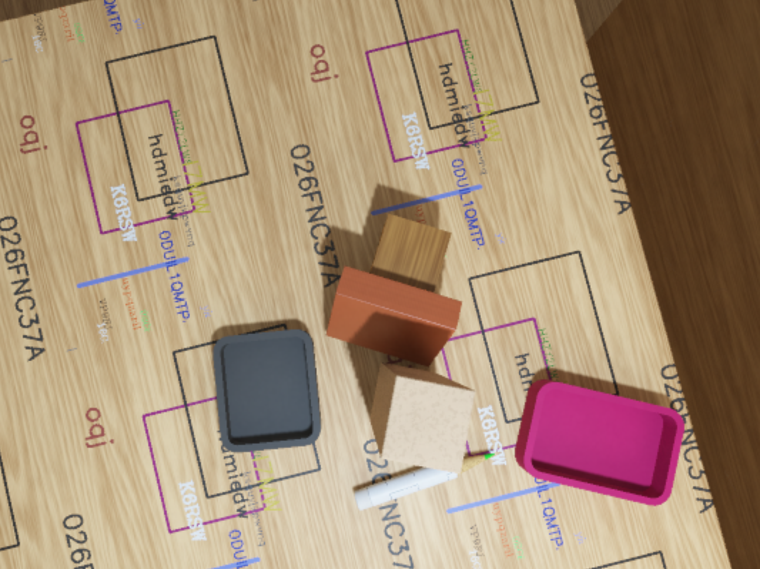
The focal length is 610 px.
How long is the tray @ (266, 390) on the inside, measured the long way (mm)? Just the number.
96

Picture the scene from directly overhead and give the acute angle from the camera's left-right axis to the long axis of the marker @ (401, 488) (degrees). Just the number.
19

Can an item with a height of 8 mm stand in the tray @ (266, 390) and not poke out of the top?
Yes

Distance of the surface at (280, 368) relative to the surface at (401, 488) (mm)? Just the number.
161

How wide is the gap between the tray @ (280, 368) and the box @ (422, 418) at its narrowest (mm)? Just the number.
47

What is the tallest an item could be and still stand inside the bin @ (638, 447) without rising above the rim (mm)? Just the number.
24

